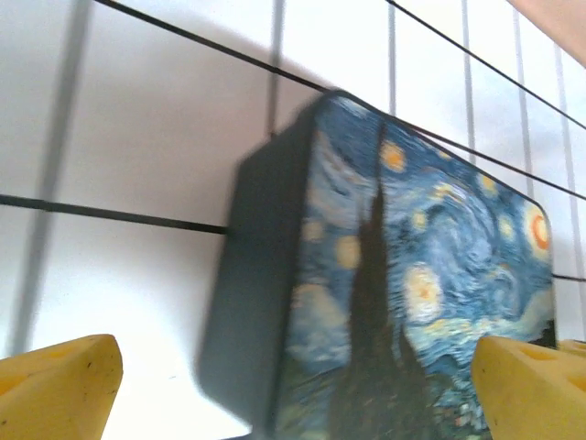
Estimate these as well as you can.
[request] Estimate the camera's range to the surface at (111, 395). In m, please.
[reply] The camera is 0.091 metres from the surface at (111, 395).
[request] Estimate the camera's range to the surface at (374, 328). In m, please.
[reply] The camera is 0.125 metres from the surface at (374, 328).
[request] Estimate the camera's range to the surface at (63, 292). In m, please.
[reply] The camera is 0.143 metres from the surface at (63, 292).
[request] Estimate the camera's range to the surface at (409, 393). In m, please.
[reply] The camera is 0.129 metres from the surface at (409, 393).
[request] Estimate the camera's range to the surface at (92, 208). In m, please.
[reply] The camera is 0.153 metres from the surface at (92, 208).
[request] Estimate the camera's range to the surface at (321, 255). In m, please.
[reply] The camera is 0.118 metres from the surface at (321, 255).
